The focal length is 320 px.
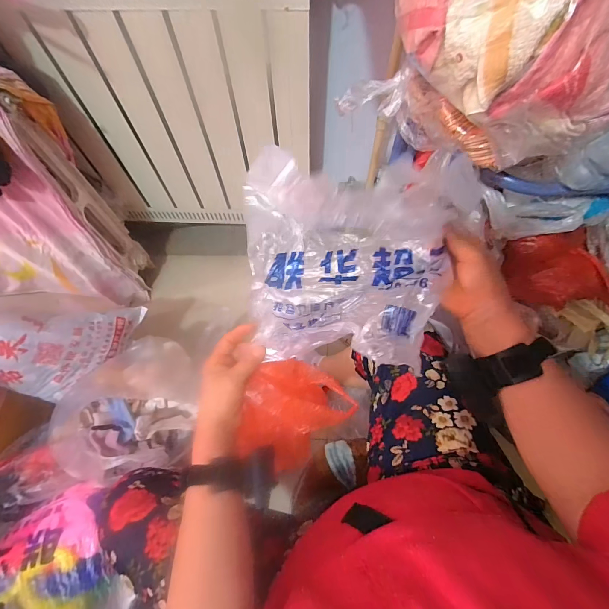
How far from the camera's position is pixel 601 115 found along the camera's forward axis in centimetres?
27.1

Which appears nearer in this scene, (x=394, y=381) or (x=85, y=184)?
(x=394, y=381)

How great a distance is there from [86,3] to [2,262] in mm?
723

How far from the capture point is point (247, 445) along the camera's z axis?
0.421m

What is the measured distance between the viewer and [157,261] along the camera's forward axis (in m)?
1.173

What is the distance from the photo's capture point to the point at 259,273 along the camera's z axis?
39.2 cm

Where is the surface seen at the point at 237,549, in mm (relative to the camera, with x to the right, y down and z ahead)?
(-70, 256, 332)

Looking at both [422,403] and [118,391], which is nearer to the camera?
[422,403]

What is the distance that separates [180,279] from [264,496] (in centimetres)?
91.3

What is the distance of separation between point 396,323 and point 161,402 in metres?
0.574

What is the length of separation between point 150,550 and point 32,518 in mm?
308

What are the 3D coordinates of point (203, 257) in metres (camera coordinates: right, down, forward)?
(-0.400, -0.186, 1.257)

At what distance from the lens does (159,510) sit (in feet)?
1.422

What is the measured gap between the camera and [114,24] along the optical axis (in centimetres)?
57.8

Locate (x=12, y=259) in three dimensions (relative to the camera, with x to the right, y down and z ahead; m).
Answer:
(-0.823, -0.128, 0.896)

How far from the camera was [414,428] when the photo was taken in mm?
483

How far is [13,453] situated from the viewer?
671 mm

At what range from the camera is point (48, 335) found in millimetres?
645

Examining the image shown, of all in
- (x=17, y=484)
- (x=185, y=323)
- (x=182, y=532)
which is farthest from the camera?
(x=185, y=323)

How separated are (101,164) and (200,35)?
45.4 cm

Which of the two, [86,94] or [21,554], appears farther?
[86,94]

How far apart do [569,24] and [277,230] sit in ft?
0.974

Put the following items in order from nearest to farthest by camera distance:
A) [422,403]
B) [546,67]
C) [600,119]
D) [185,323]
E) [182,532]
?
[546,67], [600,119], [182,532], [422,403], [185,323]
